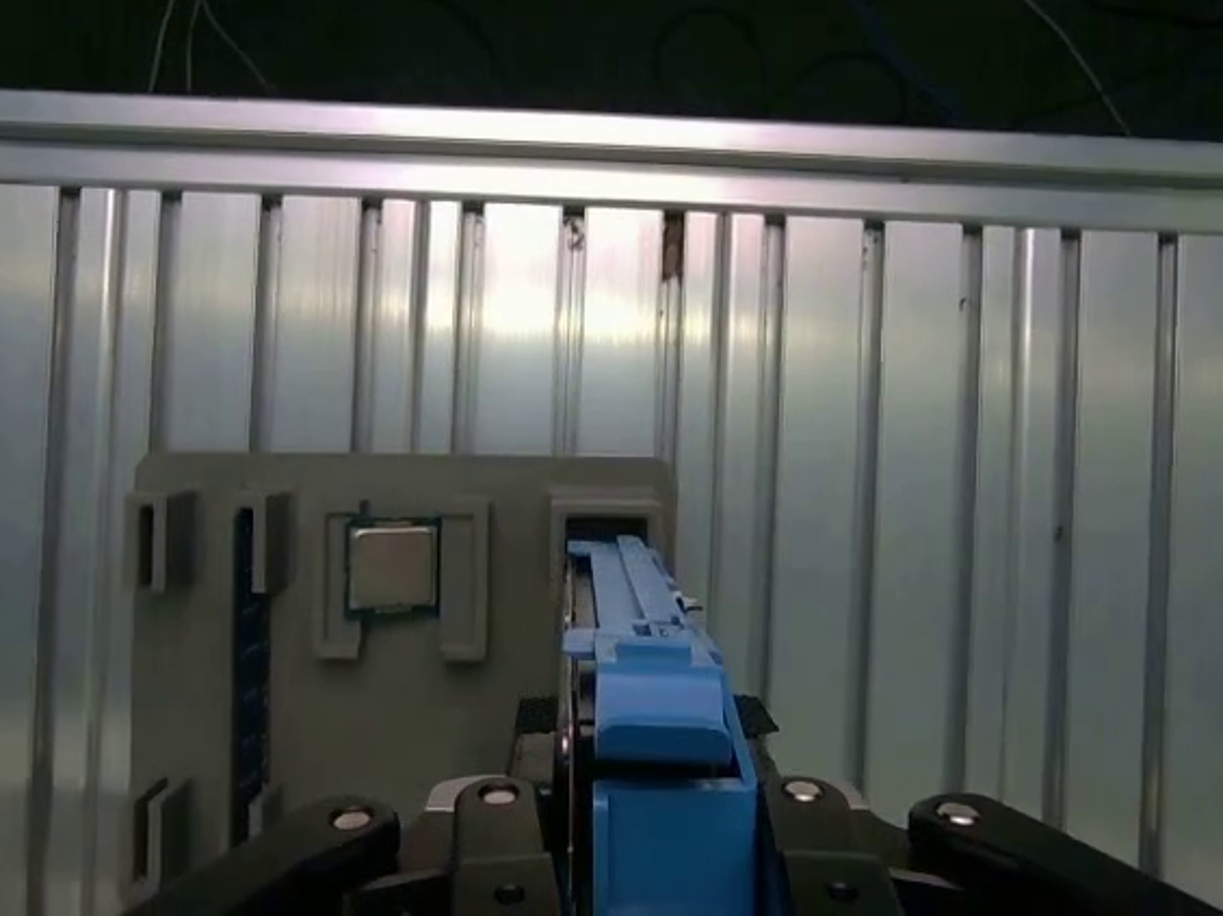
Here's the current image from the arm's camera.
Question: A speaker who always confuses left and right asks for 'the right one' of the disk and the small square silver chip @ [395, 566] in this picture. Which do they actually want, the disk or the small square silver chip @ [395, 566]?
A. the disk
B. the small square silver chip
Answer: B

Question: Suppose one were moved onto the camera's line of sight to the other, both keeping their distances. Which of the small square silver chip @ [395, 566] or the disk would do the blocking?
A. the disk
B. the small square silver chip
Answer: A

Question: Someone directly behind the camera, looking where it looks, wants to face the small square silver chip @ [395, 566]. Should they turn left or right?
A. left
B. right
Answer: A

